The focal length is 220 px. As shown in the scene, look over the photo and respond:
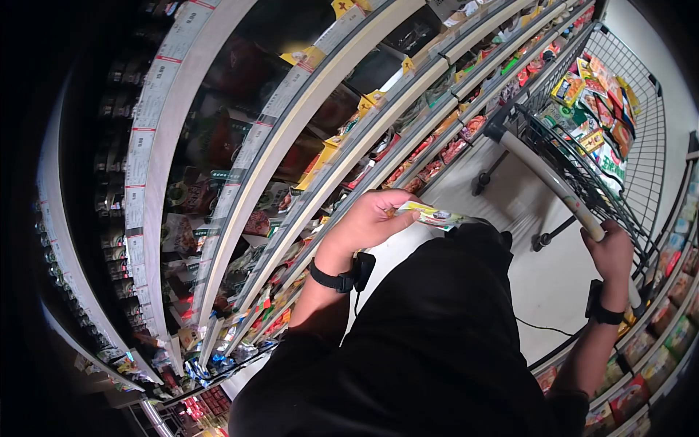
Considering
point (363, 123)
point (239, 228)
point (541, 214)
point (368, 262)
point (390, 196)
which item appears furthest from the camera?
point (541, 214)

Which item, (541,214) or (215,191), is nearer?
(215,191)

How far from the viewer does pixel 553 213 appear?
1.023 m

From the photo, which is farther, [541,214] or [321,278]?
[541,214]

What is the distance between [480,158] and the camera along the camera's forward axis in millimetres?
1156

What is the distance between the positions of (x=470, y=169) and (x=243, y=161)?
1.184 meters

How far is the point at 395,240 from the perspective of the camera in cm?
139.9

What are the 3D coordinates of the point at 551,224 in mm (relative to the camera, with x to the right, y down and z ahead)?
(1043, -10, 1018)

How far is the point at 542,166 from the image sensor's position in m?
0.268

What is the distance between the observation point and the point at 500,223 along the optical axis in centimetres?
117.2

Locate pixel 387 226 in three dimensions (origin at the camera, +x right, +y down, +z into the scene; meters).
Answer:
(0.018, 0.001, 0.301)

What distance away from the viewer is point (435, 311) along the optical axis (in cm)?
27.6

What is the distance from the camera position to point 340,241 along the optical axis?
31.7cm

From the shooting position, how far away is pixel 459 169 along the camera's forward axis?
1.194 meters

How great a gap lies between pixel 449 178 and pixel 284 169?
1010mm

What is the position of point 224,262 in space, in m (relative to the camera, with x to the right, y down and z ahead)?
(-0.381, 0.091, 0.467)

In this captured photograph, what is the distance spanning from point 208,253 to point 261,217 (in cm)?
19.6

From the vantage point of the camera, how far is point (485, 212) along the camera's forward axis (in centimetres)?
120.6

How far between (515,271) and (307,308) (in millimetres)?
1246

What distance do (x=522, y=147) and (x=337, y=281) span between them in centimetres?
36.2

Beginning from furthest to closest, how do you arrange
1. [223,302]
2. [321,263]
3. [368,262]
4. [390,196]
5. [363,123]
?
[223,302] → [363,123] → [368,262] → [321,263] → [390,196]

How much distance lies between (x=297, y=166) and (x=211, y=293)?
46.8 cm

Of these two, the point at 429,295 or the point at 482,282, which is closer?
the point at 429,295
